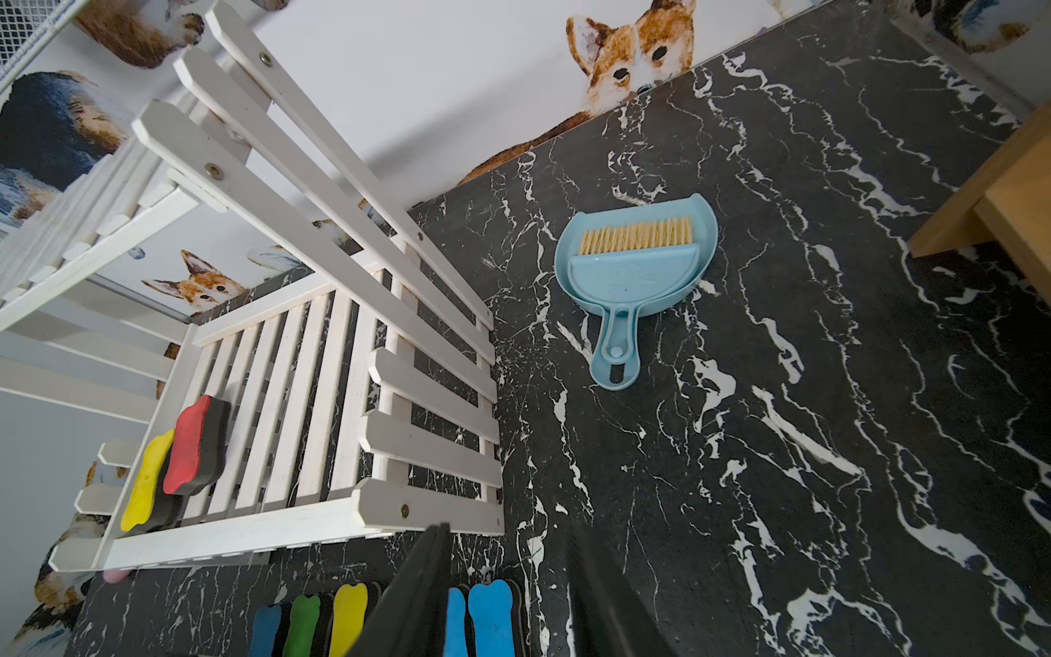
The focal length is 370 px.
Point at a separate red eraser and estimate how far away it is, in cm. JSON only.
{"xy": [198, 448], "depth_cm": 29.0}
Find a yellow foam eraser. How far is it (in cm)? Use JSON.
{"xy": [140, 502], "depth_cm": 29.4}
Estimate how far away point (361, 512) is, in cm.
17.6
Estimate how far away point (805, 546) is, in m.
0.23
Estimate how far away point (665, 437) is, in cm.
28.9
